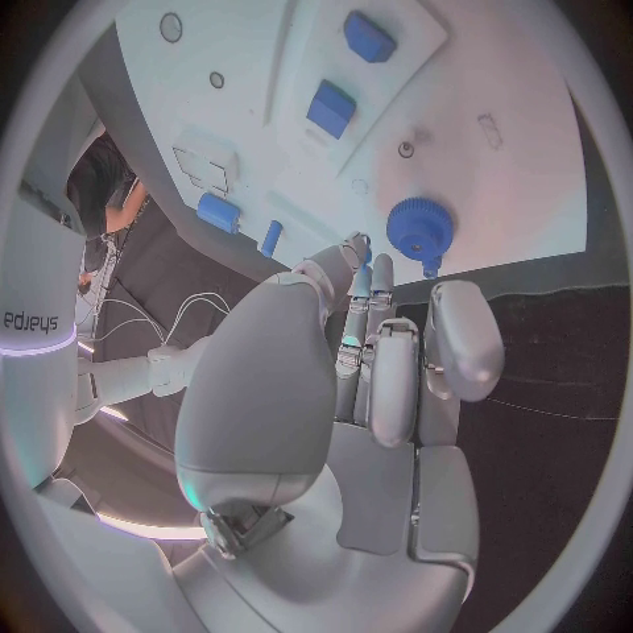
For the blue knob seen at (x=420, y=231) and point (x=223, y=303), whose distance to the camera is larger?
point (x=223, y=303)
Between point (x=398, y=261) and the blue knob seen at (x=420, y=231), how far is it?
83mm
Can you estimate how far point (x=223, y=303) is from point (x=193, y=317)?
219mm
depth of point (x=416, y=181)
108mm
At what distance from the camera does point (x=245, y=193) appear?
193mm
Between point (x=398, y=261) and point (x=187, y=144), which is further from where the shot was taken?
point (x=398, y=261)
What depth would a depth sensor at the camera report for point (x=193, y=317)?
999mm
